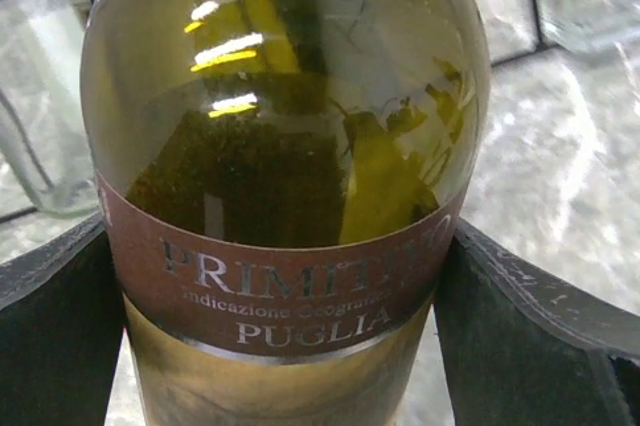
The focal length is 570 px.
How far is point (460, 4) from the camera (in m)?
0.092
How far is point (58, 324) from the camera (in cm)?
9.5
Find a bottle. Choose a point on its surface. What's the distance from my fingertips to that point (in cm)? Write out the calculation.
Where the fingertips would meet: at (287, 219), depth ≈ 14.9 cm
Bottle: at (286, 54), depth ≈ 7.7 cm
Forward = object depth − fingertip depth = 7.7 − 14.9 = -7.2 cm
Right of the fingertips ≈ 0.3 cm
Down from the fingertips ≈ -3.0 cm
Total distance = √(forward² + right² + down²) = √((-7.2)² + 0.3² + (-3.0)²) = 7.8 cm
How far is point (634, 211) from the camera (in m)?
0.334
